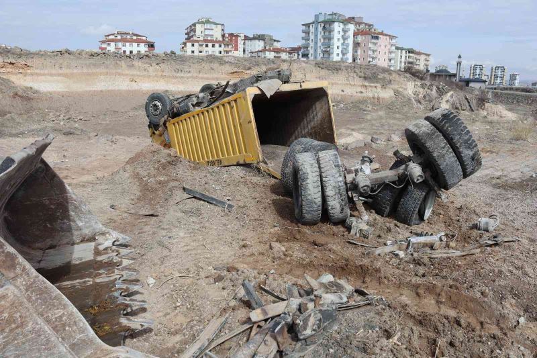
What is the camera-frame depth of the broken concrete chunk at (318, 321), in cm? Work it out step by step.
Edge pixels: (294, 331), (337, 311)
Actual size across the line of sight ≈ 36.1 cm
Size in pixels = sqrt((337 - 294)^2 + (331 - 311)^2) = 47 px
Focal length ≈ 440 px
Depth = focal length * actual size / size in pixels = 440 * 36.1 / 47 = 338.0 cm
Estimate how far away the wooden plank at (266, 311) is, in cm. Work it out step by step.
Edge pixels: (249, 317), (287, 304)
Actual size across the line of sight ≈ 33.3 cm
Size in pixels = sqrt((287 - 249)^2 + (317 - 304)^2) = 40 px
Depth = focal length * actual size / size in pixels = 440 * 33.3 / 40 = 366.3 cm
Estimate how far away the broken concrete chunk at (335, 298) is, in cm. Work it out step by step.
Edge pixels: (320, 298), (347, 298)
Actual size across the line of sight ≈ 22.9 cm
Size in pixels = 347 - 320 = 27 px
Depth = focal length * actual size / size in pixels = 440 * 22.9 / 27 = 373.2 cm
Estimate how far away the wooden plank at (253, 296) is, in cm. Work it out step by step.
Edge pixels: (244, 279), (258, 308)
Actual size across the line of sight ≈ 28.5 cm
Size in pixels = sqrt((258 - 244)^2 + (308 - 279)^2) = 32 px
Depth = focal length * actual size / size in pixels = 440 * 28.5 / 32 = 391.9 cm
